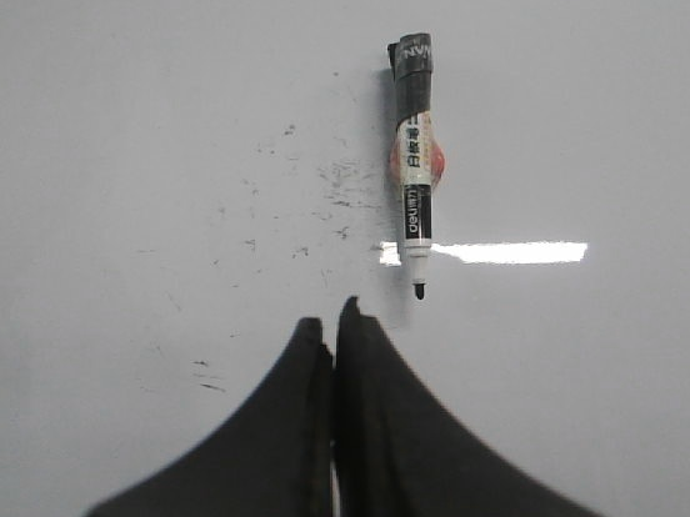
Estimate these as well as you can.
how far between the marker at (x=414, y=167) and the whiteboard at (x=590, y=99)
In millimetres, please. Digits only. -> 113
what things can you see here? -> there's a black and white marker with something round and reddish behind it, a white surface with dark smudges, and dark gripper fingers at the bottom.
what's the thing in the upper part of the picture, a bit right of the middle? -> it's a black and white marker.
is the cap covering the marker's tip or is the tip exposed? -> the marker's tip is exposed.
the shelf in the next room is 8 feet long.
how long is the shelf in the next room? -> 8 feet
